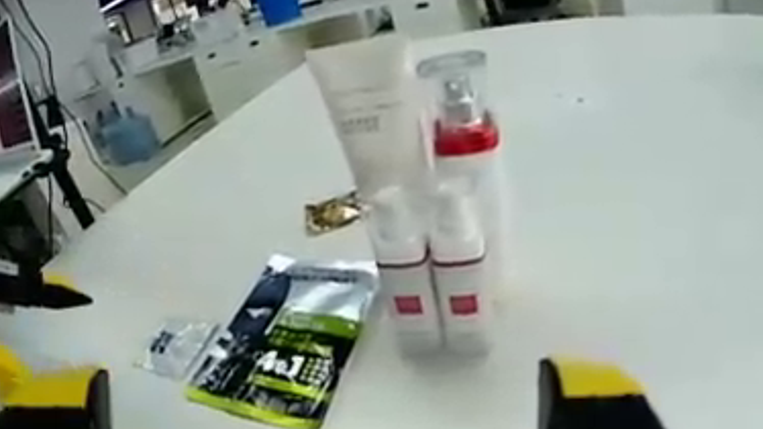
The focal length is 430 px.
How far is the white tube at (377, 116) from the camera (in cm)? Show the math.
Actual span ≈ 4.9 cm
Opposite edges: (333, 125), (417, 110)
Span in pixels = √((417 - 333)² + (125 - 110)²) = 85 px
Depth = focal length × actual span / span in pixels = 430 × 4.9 / 85 = 24.8 cm
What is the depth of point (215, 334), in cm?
32.3
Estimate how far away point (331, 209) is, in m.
0.45
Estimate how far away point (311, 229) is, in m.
0.42
